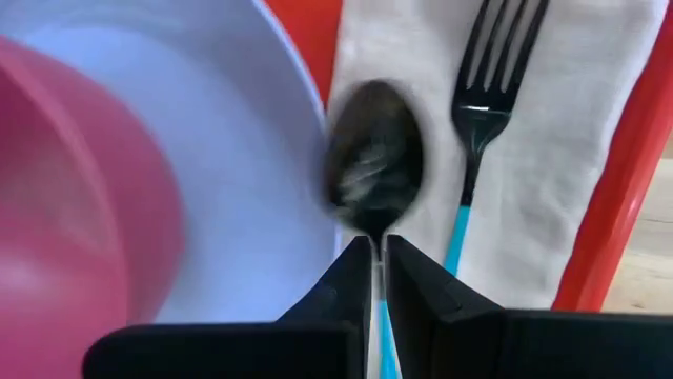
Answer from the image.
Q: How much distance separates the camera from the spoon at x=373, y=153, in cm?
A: 13.3 cm
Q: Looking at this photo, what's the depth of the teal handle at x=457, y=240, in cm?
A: 16.4 cm
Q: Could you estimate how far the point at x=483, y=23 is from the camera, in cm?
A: 14.2 cm
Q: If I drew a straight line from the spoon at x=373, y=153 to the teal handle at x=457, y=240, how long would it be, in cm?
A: 6.6 cm
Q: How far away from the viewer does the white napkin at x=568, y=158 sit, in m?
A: 0.147 m
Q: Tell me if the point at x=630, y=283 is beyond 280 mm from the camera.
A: no
